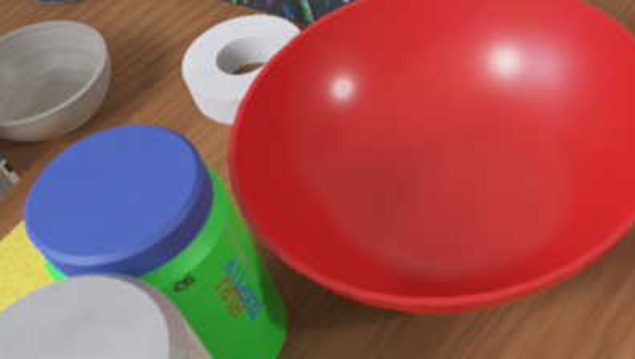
- In terms of depth, which comes first from the camera: the jar located at (161, 237) or the spot at pixel (114, 106)?
- the jar located at (161, 237)
- Which is at less depth: the spot at pixel (133, 310) or the bowl located at (451, 145)?
- the spot at pixel (133, 310)
- Which one is deeper in the image, the spot at pixel (242, 52) or the spot at pixel (499, 77)?
- the spot at pixel (242, 52)
- Compared to the spot at pixel (382, 321), how much farther from the lens is the spot at pixel (398, 60)? No need to be exact.
- 3 in
- Camera distance of the spot at pixel (29, 127)? No need to be exact.
- 18 in
- Quick check: how far is the spot at pixel (242, 52) from the spot at pixel (133, 310)? No need to be exact.
- 10 in
